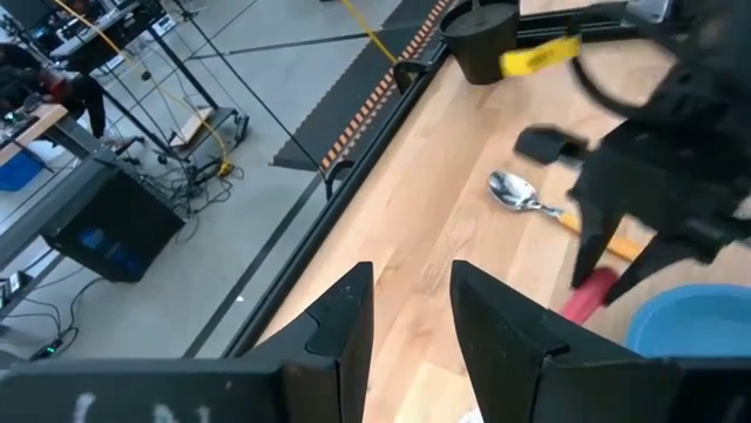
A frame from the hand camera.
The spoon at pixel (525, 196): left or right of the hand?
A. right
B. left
A
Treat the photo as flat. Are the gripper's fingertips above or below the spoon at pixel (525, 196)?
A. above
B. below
B
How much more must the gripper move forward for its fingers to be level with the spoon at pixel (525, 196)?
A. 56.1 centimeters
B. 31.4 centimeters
B
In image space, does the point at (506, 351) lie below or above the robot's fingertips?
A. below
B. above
A
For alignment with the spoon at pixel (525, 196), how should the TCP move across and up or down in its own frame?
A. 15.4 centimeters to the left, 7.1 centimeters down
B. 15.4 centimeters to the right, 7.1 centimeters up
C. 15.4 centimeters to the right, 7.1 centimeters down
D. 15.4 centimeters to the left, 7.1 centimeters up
C
